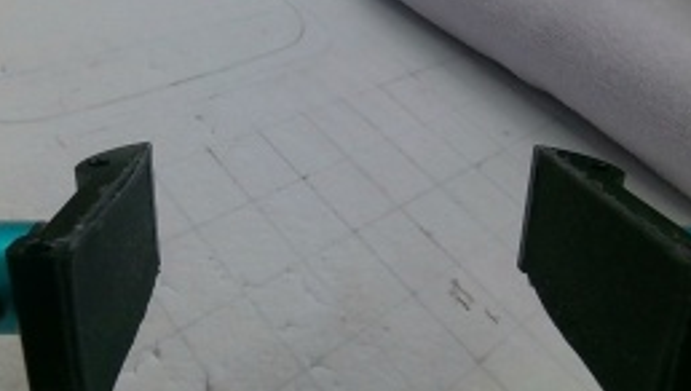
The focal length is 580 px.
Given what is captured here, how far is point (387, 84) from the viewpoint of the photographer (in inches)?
8.92

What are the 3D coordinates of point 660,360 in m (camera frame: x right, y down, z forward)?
(0.038, 0.020, 0.076)

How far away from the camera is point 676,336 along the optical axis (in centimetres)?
7.4

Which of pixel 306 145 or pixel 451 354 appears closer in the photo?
pixel 451 354

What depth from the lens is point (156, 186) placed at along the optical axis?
6.32 inches

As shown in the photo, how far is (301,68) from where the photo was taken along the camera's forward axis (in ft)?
0.717

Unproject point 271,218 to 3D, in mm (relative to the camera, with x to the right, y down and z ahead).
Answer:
(-21, 6, 165)

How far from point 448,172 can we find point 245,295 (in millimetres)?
87

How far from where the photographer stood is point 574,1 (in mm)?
226

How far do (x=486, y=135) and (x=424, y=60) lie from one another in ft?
0.153

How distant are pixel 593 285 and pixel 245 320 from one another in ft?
0.267

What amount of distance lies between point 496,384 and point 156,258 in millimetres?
93

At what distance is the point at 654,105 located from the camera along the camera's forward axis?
0.705ft

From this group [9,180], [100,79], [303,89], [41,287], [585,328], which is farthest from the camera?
[303,89]

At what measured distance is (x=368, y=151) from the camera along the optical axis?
0.196 m

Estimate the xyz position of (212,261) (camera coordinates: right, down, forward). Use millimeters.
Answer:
(-35, 17, 150)

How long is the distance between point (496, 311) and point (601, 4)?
132 mm

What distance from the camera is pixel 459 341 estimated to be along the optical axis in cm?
15.6

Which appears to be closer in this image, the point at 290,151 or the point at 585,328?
the point at 585,328

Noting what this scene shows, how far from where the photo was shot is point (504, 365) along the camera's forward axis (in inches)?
6.10

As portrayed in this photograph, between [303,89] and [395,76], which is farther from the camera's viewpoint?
[395,76]

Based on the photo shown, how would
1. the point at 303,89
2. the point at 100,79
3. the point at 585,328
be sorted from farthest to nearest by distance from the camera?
the point at 303,89 → the point at 100,79 → the point at 585,328

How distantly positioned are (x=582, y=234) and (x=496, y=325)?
77 mm
